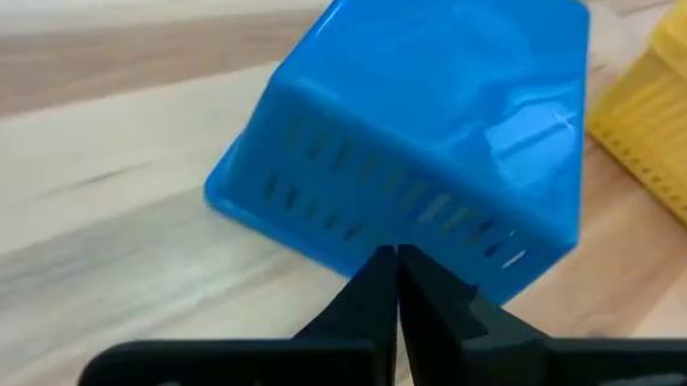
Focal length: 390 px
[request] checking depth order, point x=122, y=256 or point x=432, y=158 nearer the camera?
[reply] point x=432, y=158
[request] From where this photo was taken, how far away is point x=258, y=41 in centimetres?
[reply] about 16.7 cm
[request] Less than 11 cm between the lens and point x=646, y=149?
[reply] nope
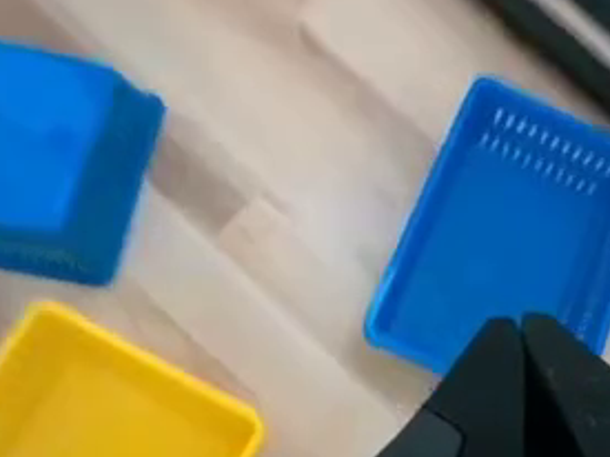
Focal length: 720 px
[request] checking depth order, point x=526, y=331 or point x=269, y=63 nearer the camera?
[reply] point x=526, y=331
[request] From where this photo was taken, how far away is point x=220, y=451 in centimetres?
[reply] about 37.7 cm
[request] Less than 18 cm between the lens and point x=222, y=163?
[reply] nope
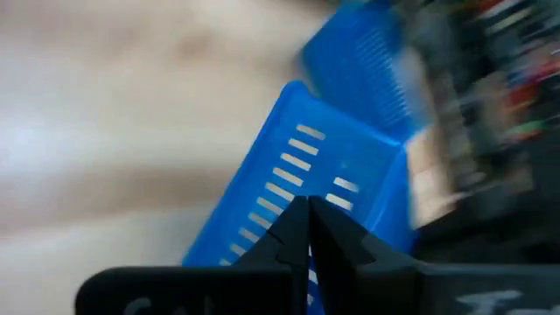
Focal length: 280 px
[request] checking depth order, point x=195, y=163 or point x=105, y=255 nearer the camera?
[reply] point x=105, y=255
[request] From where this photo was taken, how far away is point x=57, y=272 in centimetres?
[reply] about 13.1 cm
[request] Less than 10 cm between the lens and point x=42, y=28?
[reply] nope
